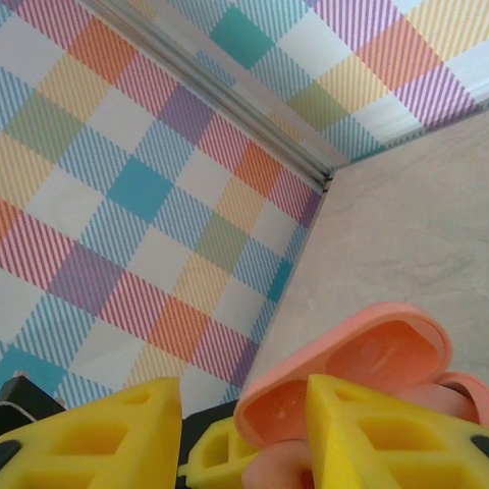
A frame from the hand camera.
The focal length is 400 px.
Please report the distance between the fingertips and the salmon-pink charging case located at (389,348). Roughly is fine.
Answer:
about 36 mm
